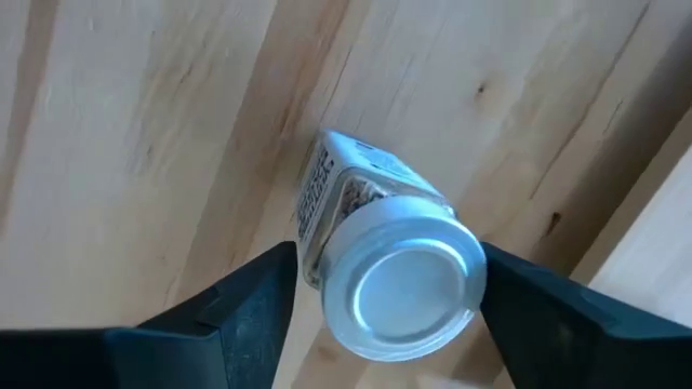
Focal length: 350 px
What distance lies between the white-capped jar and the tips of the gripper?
24 mm
